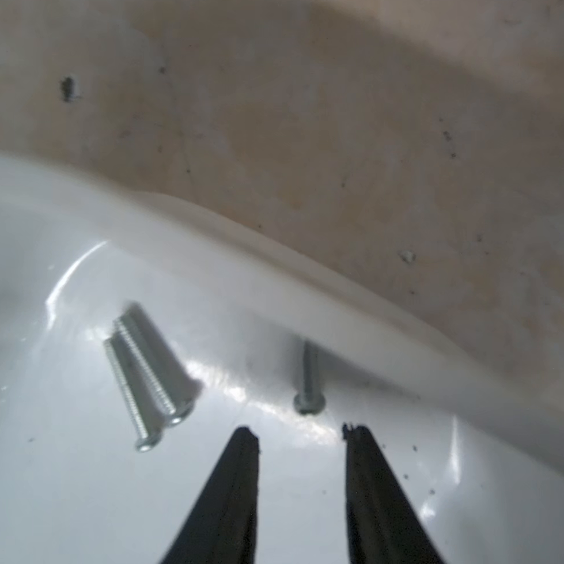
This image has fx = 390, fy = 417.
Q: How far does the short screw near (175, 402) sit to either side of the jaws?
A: 3.2 centimeters left.
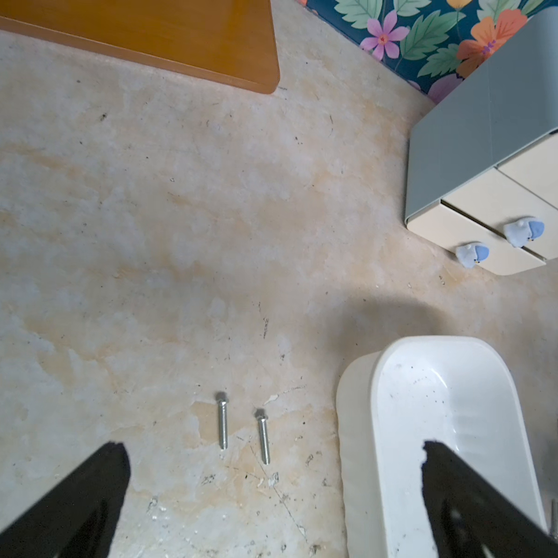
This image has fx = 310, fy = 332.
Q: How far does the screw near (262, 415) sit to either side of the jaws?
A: 1.5 centimeters left.
